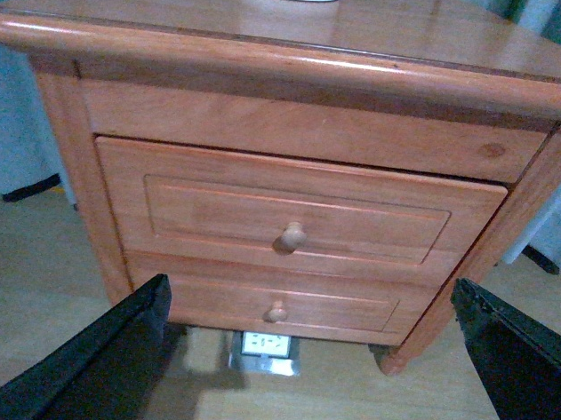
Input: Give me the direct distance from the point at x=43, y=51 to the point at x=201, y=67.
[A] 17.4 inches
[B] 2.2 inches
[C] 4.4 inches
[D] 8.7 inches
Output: C
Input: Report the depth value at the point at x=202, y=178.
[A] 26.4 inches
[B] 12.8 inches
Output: B
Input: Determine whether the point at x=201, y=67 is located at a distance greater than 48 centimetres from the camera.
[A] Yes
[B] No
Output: B
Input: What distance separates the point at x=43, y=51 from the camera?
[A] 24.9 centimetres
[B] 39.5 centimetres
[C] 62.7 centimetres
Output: A
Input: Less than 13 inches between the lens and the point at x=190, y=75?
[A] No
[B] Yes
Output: B
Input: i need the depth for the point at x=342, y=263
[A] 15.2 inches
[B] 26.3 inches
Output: A
